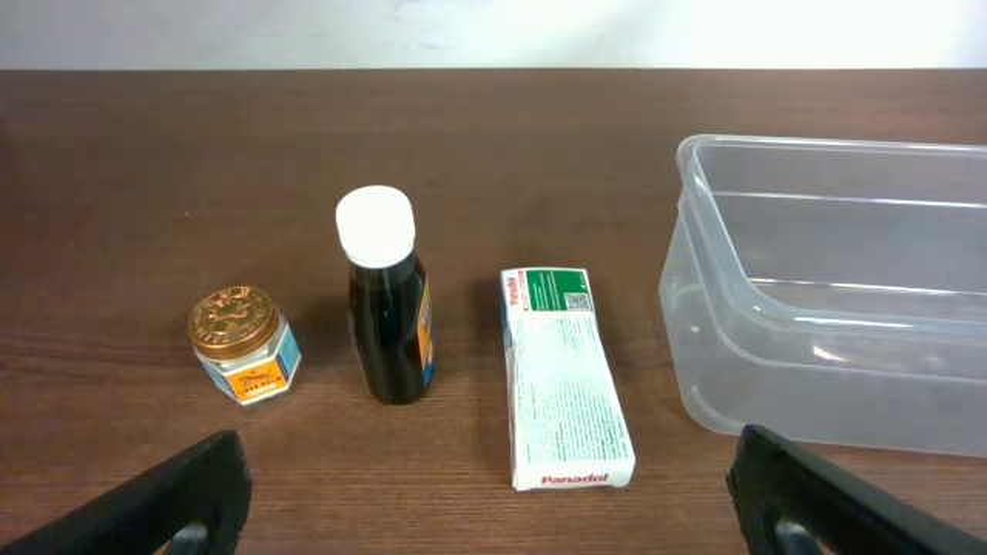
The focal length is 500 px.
<question>pos of the small gold-lidded jar relative to cam, x forward, y right, z up, in centimetres</question>
<answer>(22.9, -11.6, -3.1)</answer>
